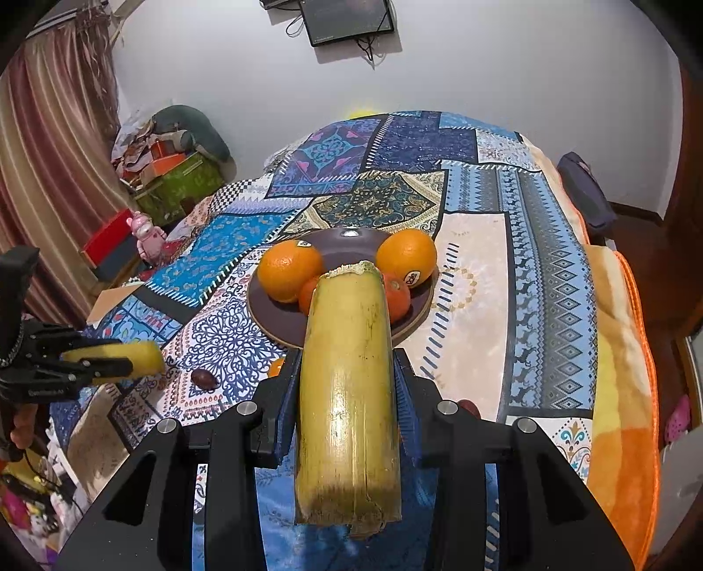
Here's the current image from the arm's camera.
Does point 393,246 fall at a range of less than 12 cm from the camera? no
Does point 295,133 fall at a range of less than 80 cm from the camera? no
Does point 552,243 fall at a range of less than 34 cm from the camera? yes
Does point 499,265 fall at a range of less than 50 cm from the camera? yes
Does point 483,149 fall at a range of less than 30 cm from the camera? no
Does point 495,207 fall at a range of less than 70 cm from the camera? yes
